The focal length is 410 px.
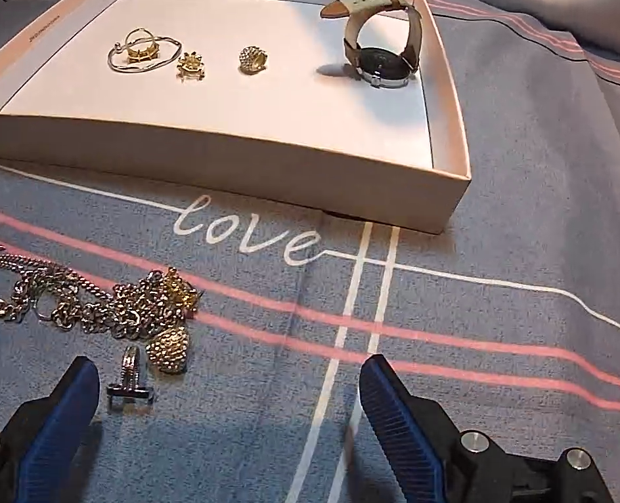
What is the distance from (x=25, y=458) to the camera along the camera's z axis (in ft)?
0.194

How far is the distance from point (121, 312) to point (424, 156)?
0.174m

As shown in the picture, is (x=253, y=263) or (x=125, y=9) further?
(x=125, y=9)

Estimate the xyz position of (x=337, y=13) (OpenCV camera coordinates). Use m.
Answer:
(0.022, -0.137, 0.206)

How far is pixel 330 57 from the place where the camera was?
0.865 feet

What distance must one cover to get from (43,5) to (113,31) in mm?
190

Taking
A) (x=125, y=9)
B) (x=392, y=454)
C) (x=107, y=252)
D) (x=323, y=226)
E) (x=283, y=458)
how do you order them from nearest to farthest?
(x=392, y=454)
(x=283, y=458)
(x=107, y=252)
(x=323, y=226)
(x=125, y=9)

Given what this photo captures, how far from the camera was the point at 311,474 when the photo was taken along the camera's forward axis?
12.4 cm

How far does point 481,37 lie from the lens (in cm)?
30.1

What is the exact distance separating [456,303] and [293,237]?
0.257 ft

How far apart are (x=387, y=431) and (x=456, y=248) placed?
4.33 inches

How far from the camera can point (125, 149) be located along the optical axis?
17.2cm

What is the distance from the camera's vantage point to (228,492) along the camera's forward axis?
4.48 inches

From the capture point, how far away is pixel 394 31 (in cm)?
30.3

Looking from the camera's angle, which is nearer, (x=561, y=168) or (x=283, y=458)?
(x=283, y=458)

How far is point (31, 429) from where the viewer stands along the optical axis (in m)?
0.068

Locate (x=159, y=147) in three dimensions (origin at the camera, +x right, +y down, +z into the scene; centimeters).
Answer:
(-6.6, -4.7, 16.8)
